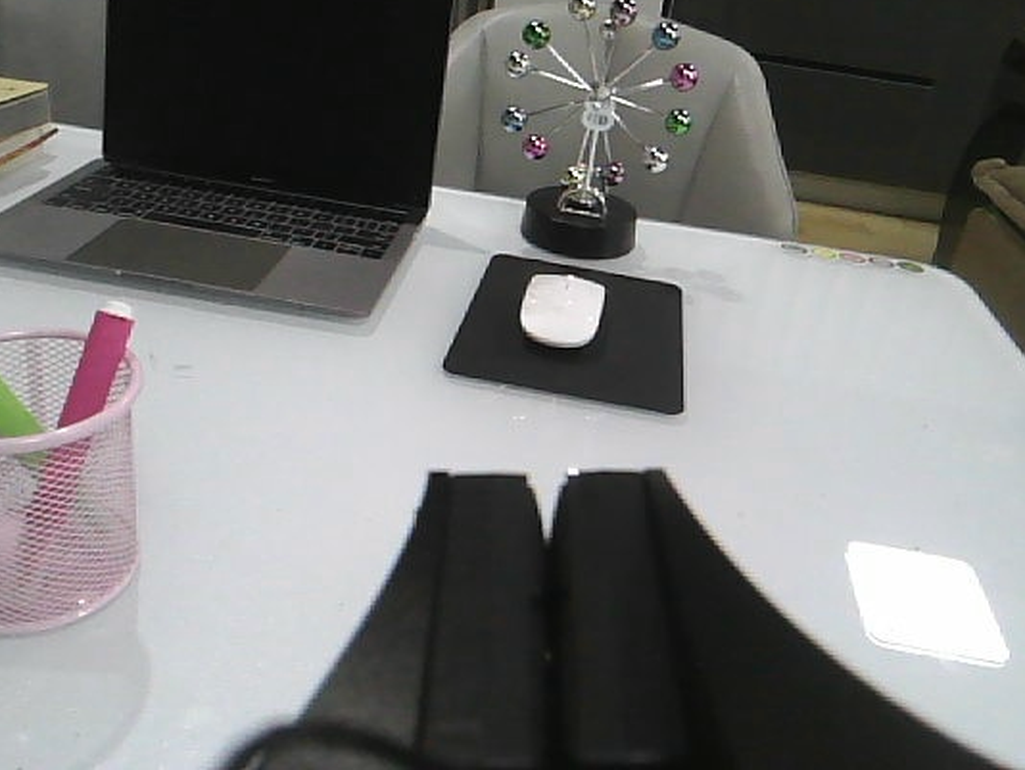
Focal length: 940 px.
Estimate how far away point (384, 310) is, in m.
0.691
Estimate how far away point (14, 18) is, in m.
1.170
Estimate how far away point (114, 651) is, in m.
0.394
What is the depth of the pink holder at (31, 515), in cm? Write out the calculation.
True size ≈ 12.6 cm
Edge pixels: (32, 333), (32, 630)
Size in the image = 630 − 333 = 297 px
Depth = focal length × true size ÷ size in the image = 940 × 12.6 ÷ 297 = 39.9 cm
